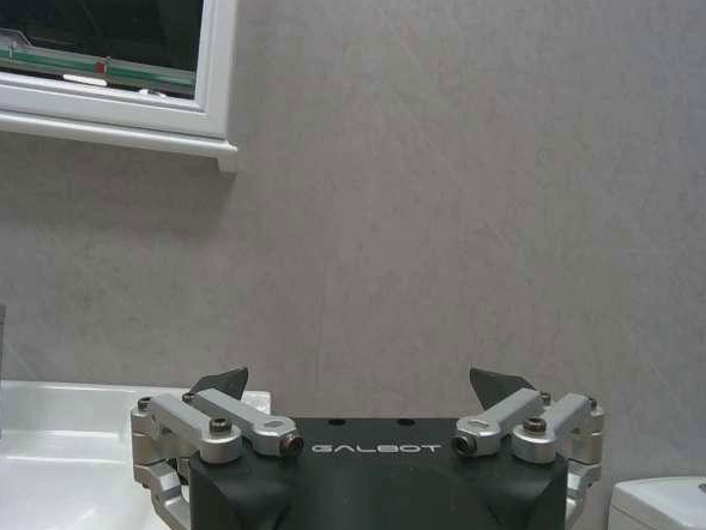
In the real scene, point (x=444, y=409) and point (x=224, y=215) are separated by 0.519 m, point to point.
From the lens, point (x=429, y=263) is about 0.855 m away.
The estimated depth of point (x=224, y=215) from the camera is 0.773 m.
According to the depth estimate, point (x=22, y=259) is 0.700 m from the camera.
